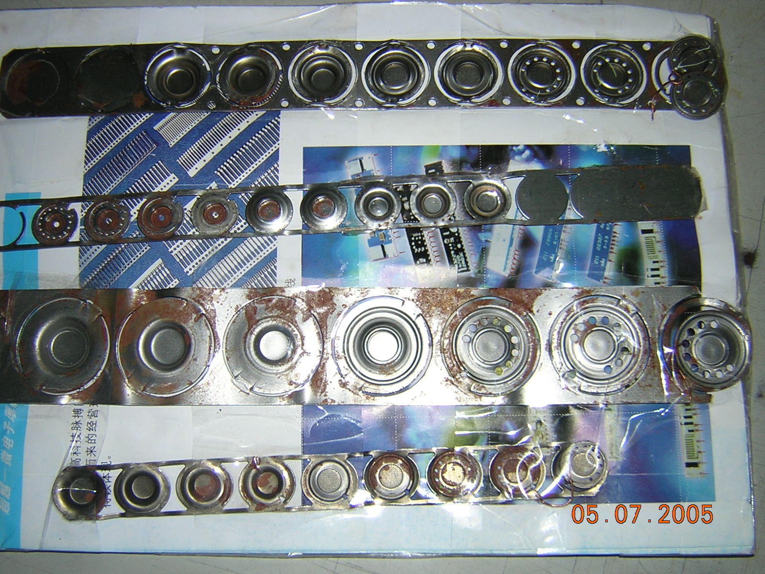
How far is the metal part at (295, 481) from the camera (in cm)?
28.8
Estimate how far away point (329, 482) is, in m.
0.285
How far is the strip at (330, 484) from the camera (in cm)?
28.8
